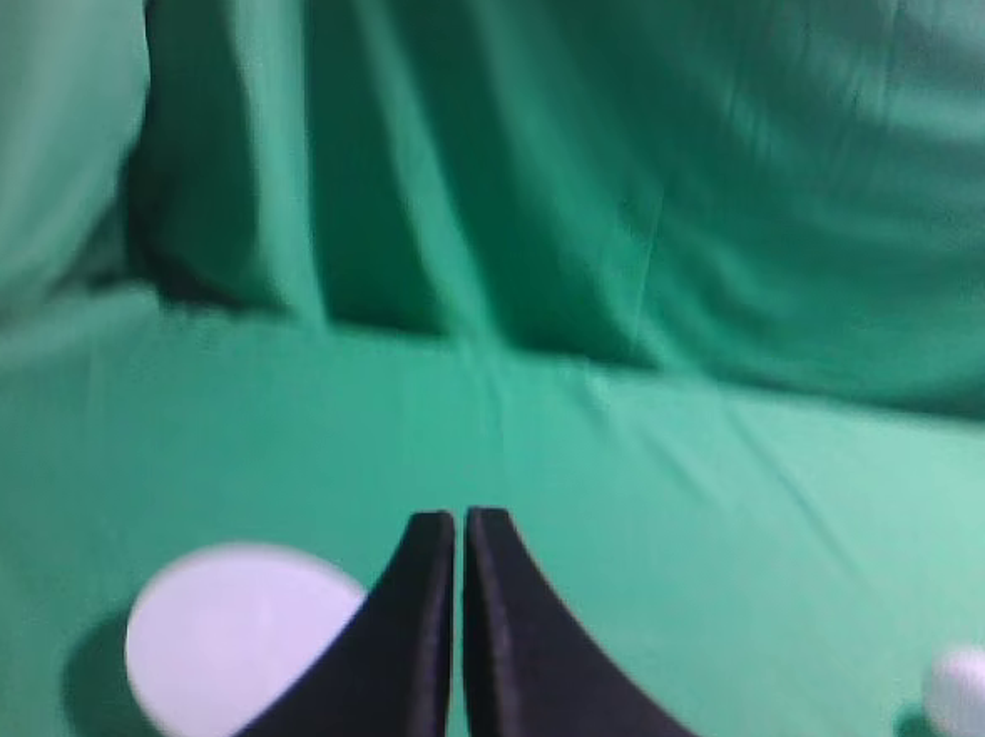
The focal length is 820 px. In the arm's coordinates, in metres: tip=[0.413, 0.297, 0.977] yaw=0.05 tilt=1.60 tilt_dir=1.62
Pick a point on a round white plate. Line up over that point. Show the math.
Round white plate: pixel (236, 619)
Spot straight below the gripper: below the picture
Offset right in the picture ~ -0.065 m
Offset up in the picture ~ 0.203 m
Picture right, in the arm's axes = (cos(yaw), sin(yaw)) = (cos(0.05), sin(0.05)) = (0.999, 0.050)
Picture up, in the arm's axes = (-sin(yaw), cos(yaw)) = (-0.050, 0.999)
Move = offset right * picture right + offset up * picture up = -0.065 * (0.999, 0.050) + 0.203 * (-0.050, 0.999) = (-0.075, 0.200) m
Target = tip + move = (0.413, 0.297) + (-0.075, 0.200) = (0.338, 0.497) m
Length of the move = sqrt((-0.075)**2 + 0.200**2) = 0.214 m
Lined up before the move (within 0.02 m)? 0.214 >= 0.02, so no
